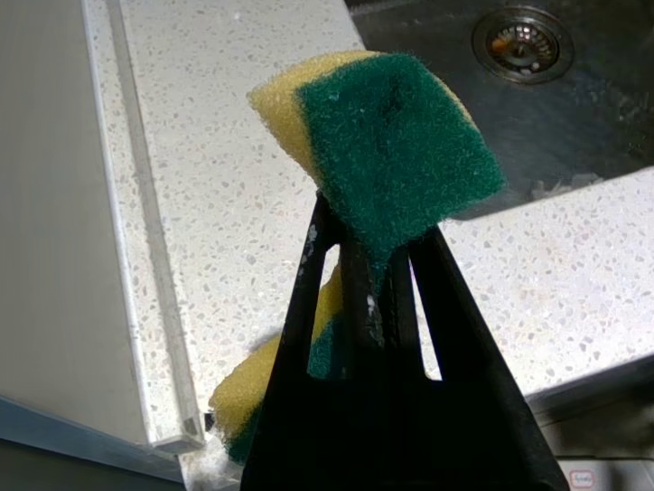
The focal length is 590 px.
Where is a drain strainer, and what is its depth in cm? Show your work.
Location: (522, 44)
Endpoints: (472, 45), (572, 45)
Size in pixels = 572 - 472 = 100 px
Real size ≈ 11.3 cm
Depth = focal length · real size / size in pixels = 590 · 11.3 / 100 = 66.7 cm
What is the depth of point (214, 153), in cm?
34.6
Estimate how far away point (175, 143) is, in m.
0.35
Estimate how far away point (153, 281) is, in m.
0.28
